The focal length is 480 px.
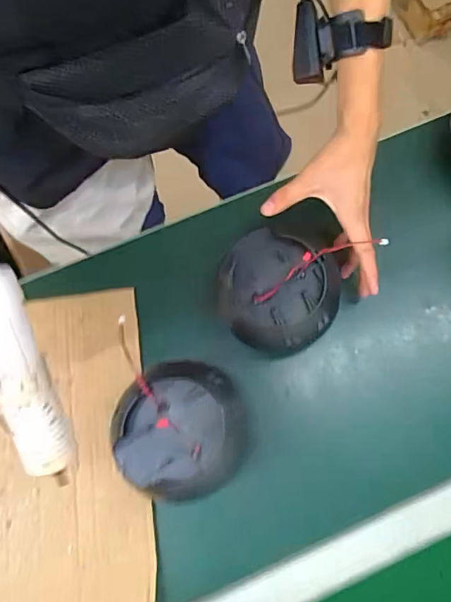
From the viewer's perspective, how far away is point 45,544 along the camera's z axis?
526mm

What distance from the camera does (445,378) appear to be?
0.518 m

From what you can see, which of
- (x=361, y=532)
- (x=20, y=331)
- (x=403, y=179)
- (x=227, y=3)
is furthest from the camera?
(x=403, y=179)

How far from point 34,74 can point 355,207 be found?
12.14 inches

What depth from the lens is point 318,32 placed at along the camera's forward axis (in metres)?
0.443

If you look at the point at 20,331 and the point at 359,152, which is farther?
the point at 359,152

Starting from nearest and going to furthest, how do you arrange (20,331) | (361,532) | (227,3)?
(20,331), (227,3), (361,532)

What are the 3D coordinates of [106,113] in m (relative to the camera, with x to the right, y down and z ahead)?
(-0.110, -0.177, 0.466)

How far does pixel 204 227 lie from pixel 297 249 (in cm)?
15.0

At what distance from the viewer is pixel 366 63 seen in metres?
0.424

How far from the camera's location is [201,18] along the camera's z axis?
0.426 meters

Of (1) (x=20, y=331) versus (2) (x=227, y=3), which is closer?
(1) (x=20, y=331)

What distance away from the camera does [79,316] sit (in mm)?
572

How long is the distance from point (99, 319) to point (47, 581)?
0.270 m

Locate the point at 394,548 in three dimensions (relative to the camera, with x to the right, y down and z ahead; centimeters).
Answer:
(17.9, 25.8, 49.1)

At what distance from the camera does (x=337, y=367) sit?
0.537m

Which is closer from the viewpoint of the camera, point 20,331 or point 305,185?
point 20,331

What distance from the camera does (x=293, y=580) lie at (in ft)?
1.625

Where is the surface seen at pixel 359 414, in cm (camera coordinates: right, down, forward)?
(15.6, 12.9, 53.8)

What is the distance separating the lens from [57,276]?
1.827 feet

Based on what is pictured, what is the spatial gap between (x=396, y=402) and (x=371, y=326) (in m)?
0.089

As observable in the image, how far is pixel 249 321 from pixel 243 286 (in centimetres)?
3.6

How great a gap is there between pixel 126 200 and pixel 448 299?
1.380 ft
